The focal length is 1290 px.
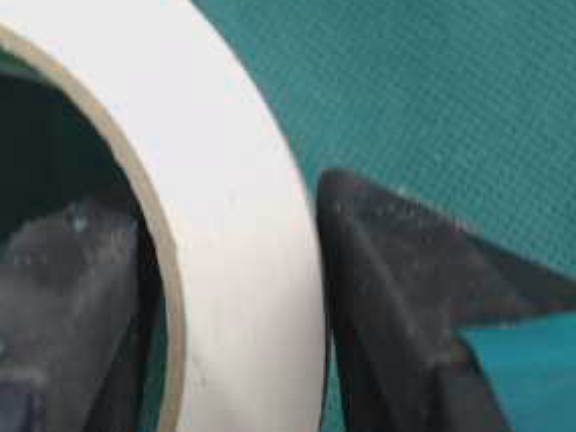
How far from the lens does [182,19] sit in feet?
0.448

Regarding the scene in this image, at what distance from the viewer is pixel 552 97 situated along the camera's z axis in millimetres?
179

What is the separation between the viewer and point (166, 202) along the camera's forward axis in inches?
5.17

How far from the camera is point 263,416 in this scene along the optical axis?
133 mm

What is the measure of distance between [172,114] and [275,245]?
0.018 m

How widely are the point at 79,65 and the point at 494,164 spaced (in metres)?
0.070

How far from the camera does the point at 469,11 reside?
180mm

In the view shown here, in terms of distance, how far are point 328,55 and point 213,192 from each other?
0.054 m

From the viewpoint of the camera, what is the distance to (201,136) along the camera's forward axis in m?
0.134

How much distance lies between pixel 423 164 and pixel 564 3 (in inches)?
1.17

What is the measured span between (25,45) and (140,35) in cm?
1.2

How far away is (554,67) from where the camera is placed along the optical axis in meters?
0.179

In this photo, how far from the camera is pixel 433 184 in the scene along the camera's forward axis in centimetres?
18.1

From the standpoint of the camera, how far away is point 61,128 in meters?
0.182

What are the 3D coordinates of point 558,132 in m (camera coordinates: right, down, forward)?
(0.037, -0.012, 0.179)

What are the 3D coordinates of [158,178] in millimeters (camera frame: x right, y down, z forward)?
(-13, -4, 131)

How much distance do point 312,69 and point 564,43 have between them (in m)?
0.035

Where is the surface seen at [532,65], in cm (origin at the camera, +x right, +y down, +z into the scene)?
(3.4, -2.1, 18.0)
